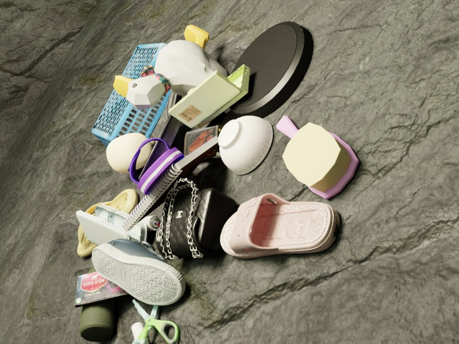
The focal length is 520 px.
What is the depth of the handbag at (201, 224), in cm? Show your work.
Edge pixels: (193, 182), (162, 257)
Real size across the line of sight ~ 14.9 cm
Apparent size = sqrt((193 - 162)**2 + (257 - 182)**2) = 81 px
Depth = focal length * real size / apparent size = 520 * 14.9 / 81 = 95.7 cm
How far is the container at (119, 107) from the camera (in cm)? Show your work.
Edge pixels: (162, 42), (106, 146)
Real size across the line of sight ~ 34.5 cm
Apparent size = sqrt((162 - 106)**2 + (146 - 42)**2) = 118 px
Depth = focal length * real size / apparent size = 520 * 34.5 / 118 = 152.0 cm
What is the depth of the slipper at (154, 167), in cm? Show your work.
Edge pixels: (137, 187), (177, 148)
Real size across the line of sight ~ 11.3 cm
Apparent size = sqrt((177 - 137)**2 + (187 - 148)**2) = 56 px
Depth = focal length * real size / apparent size = 520 * 11.3 / 56 = 104.9 cm
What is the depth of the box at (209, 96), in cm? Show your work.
Edge pixels: (180, 121), (249, 68)
Real size across the line of sight ~ 18.4 cm
Apparent size = sqrt((249 - 180)**2 + (121 - 68)**2) = 87 px
Depth = focal length * real size / apparent size = 520 * 18.4 / 87 = 110.0 cm
